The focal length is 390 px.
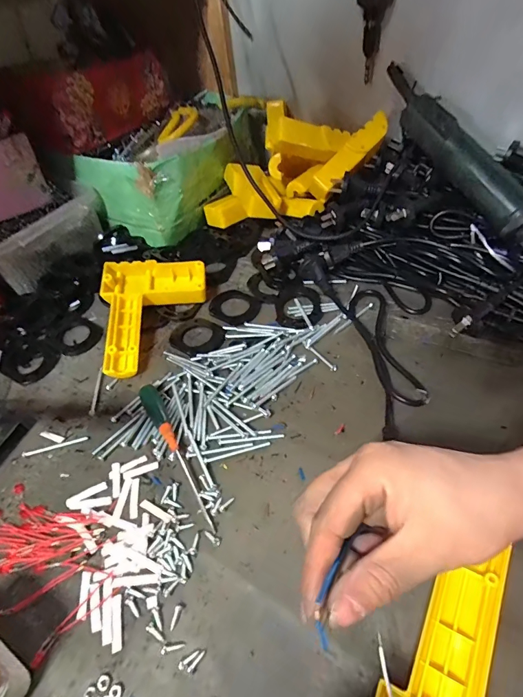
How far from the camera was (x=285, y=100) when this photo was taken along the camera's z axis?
594 mm

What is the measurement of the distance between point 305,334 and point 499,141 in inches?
13.99

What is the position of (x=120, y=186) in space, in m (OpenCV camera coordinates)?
(-0.179, -0.205, 0.491)

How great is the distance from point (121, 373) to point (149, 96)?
436 mm

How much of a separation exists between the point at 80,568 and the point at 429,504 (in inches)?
9.74

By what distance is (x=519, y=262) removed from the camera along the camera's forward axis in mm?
401

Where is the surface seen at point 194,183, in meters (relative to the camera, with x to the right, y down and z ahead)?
(-0.090, -0.222, 0.523)

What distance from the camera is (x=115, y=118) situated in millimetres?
542

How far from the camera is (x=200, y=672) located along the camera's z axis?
0.768 ft

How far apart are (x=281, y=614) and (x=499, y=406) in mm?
243

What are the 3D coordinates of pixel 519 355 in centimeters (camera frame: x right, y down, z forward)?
(24.1, 0.6, 36.3)

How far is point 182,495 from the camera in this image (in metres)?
0.309

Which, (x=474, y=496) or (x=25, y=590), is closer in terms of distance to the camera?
(x=474, y=496)

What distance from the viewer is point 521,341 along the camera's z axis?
371 mm

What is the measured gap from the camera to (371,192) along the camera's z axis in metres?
0.464

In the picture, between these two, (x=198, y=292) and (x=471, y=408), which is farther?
(x=198, y=292)

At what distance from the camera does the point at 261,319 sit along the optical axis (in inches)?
17.18

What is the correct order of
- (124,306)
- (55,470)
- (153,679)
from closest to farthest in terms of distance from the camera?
(153,679), (55,470), (124,306)

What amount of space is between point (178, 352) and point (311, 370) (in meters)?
0.141

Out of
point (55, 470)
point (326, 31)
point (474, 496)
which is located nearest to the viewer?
point (474, 496)

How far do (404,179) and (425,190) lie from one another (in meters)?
0.028

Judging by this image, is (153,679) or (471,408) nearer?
(153,679)

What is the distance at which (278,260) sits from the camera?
0.455m
